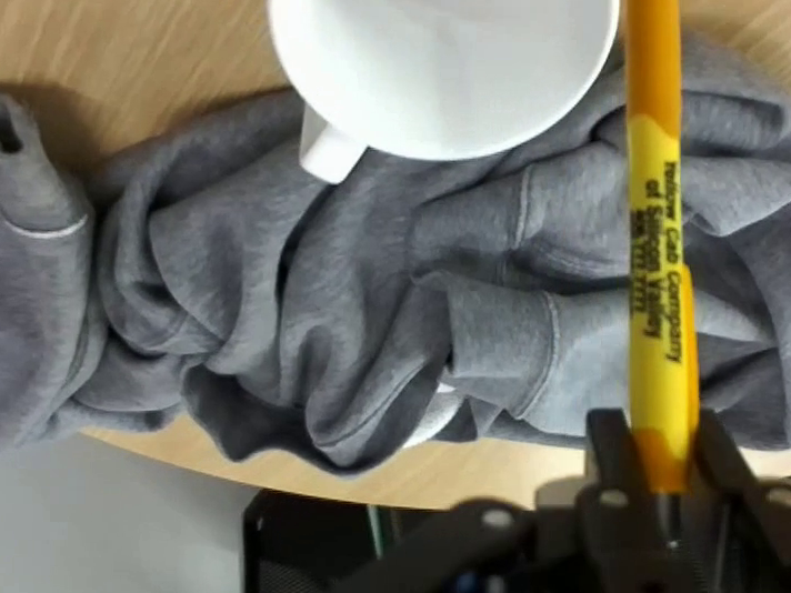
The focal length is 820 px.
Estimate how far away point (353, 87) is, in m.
0.239
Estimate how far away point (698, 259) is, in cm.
40.5
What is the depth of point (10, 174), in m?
0.299
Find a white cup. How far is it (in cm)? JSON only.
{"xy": [442, 61], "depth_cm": 26.8}
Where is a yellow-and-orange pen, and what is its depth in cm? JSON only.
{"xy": [664, 391], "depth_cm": 15.1}
